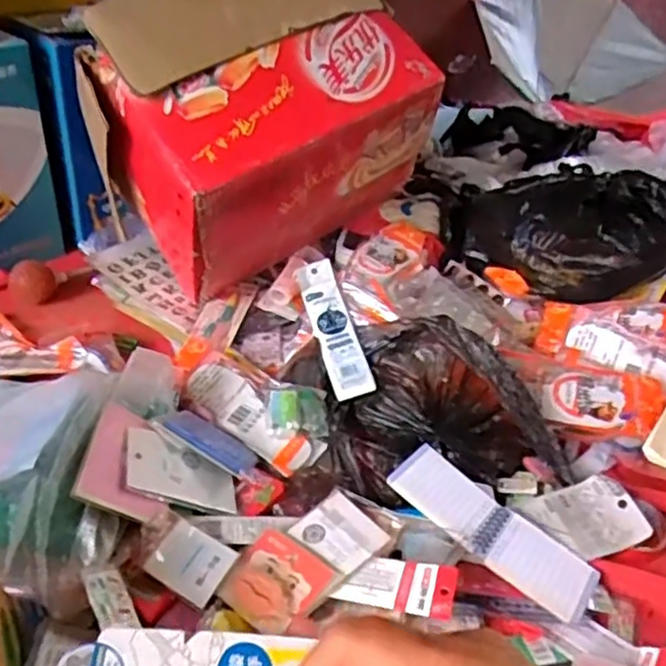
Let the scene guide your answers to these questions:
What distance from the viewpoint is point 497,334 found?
886 millimetres

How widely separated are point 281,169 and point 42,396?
36.7 cm

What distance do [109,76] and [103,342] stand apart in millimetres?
324

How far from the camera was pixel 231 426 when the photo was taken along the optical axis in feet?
2.583

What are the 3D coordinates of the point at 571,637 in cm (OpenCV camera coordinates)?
(21.2, 27.0, 62.1)

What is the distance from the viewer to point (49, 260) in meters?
1.099

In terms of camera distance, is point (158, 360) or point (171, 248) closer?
point (158, 360)

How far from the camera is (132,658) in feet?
0.892

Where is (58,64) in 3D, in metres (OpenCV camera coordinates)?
(-0.373, -0.365, 0.953)

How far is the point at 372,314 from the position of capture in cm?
85.9

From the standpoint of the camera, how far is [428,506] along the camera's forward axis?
0.684 meters

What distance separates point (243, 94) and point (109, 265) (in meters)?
0.354

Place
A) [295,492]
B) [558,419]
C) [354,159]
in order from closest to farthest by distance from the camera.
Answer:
1. [295,492]
2. [558,419]
3. [354,159]

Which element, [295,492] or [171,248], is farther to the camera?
[171,248]

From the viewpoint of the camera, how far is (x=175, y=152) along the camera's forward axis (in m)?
0.775

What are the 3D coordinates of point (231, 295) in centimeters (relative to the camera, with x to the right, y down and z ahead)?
(-14.8, -5.5, 102.4)

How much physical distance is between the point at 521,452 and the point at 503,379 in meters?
0.082

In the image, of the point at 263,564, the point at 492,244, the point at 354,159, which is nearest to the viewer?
the point at 263,564

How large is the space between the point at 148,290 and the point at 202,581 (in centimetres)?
49.6

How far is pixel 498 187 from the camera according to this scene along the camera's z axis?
1162 millimetres

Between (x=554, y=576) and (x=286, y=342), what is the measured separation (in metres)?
0.439

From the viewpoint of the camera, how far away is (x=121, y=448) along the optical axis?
0.674 metres

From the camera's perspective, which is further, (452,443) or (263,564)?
(452,443)
